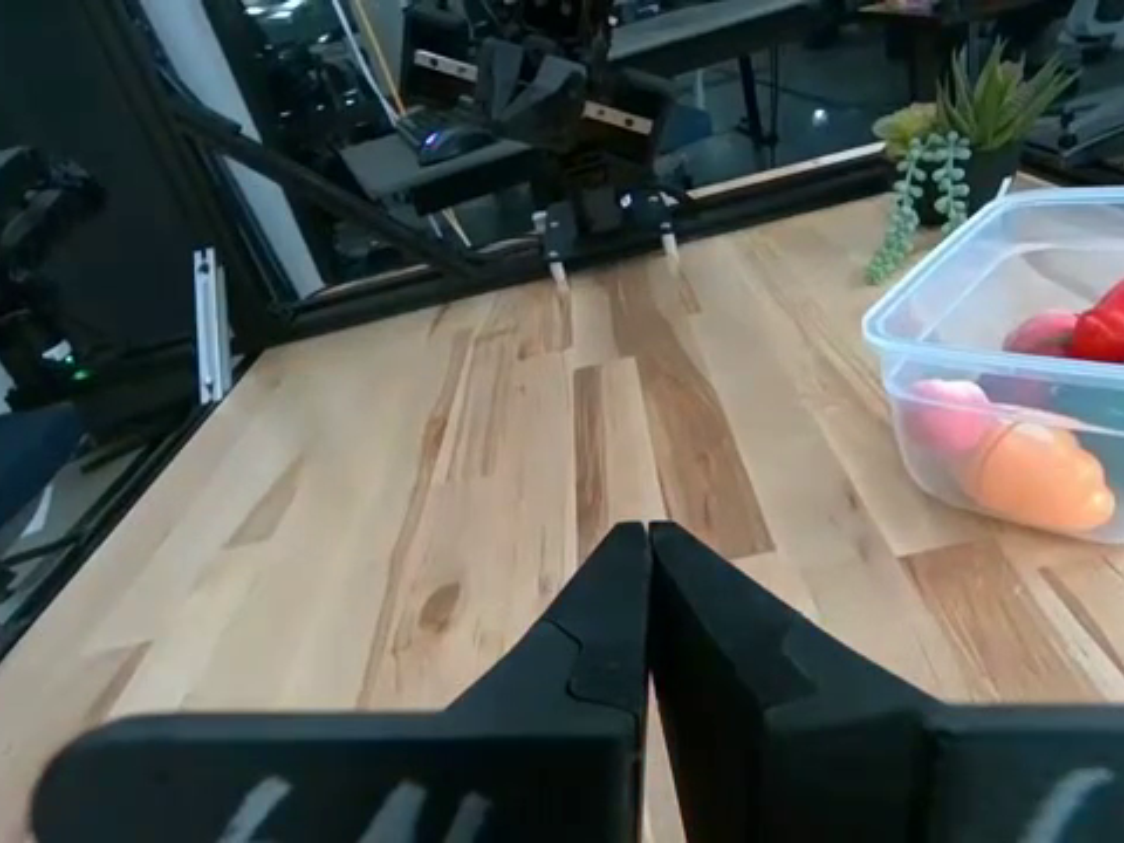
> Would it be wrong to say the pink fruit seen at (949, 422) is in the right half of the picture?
No
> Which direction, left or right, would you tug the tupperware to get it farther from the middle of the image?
Right
